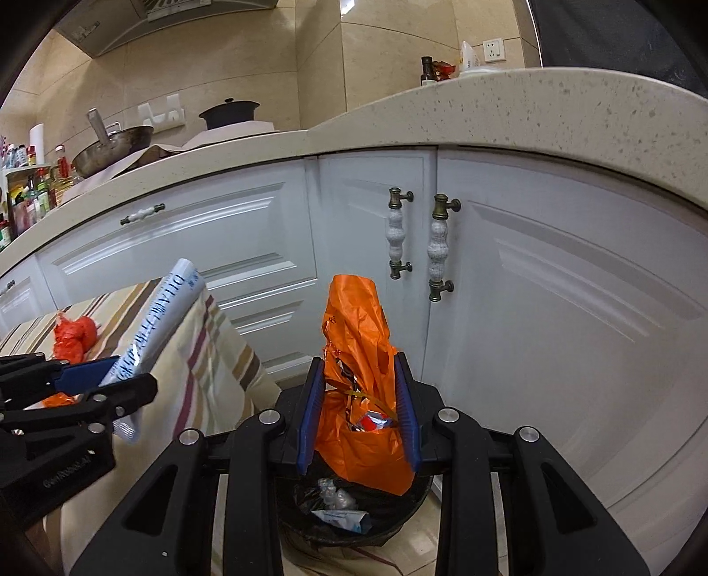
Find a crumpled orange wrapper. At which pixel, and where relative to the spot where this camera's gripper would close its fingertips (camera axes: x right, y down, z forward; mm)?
[358,354], offset (-1, -13, -19)

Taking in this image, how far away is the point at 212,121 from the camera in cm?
61.9

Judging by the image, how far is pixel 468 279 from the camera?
27.1 cm

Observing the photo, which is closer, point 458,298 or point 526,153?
point 526,153

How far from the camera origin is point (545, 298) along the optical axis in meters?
0.186

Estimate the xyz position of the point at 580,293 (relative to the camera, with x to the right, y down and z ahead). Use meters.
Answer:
(0.167, -0.003, 0.154)

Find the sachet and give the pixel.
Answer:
(155, 328)

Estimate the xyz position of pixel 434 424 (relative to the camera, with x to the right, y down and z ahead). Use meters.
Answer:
(0.023, 0.038, 0.073)

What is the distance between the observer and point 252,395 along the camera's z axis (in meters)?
0.497

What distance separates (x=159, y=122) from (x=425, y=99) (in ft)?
3.503

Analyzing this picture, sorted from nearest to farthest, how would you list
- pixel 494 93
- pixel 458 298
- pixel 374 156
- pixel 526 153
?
pixel 494 93, pixel 526 153, pixel 458 298, pixel 374 156

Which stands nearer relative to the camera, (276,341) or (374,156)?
(374,156)

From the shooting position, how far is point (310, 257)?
68.8 cm

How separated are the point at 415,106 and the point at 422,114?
1.4cm

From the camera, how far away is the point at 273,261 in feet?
2.134

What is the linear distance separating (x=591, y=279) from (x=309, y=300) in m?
0.672

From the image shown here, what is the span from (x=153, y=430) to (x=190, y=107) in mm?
1167

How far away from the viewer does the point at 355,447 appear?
96mm

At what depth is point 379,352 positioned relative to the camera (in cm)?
11.2
